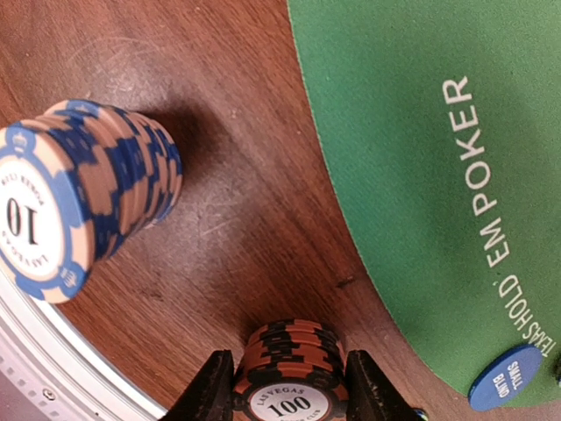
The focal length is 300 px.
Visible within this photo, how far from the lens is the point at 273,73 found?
0.266 feet

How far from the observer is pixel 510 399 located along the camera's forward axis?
11.4 centimetres

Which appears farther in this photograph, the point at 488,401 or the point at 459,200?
the point at 488,401

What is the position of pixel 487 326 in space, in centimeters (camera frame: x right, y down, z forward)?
(8.9, 5.2, 10.3)

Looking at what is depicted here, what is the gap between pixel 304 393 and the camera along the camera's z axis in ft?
0.245

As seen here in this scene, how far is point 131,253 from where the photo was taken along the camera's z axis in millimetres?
98

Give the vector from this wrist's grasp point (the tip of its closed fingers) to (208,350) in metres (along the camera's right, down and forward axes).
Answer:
(-0.033, 0.004, 0.018)

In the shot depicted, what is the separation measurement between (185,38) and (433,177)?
0.089 m

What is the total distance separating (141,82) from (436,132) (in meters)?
0.094

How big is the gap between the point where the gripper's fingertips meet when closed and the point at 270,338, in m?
0.013

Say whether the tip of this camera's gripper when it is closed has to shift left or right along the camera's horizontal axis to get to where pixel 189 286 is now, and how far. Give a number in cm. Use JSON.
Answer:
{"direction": "left", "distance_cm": 3.6}

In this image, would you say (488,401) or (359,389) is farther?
(488,401)

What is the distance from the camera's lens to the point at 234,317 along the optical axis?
0.105 meters

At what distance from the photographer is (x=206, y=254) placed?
97 mm

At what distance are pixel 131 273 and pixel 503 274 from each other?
14.6 cm

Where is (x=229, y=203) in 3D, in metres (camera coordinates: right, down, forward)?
(-0.017, -0.002, 0.092)

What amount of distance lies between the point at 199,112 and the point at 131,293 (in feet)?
0.242

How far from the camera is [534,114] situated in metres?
0.078

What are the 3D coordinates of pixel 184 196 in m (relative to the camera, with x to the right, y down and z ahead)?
(-0.032, -0.004, 0.092)

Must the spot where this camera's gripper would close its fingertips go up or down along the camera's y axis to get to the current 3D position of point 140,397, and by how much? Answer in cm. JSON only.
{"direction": "down", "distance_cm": 4.5}

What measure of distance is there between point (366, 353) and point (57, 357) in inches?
6.36

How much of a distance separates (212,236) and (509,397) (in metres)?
0.186

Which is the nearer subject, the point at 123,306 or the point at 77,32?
the point at 77,32

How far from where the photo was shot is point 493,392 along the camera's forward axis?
0.111 metres

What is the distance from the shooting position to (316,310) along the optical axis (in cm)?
10.3
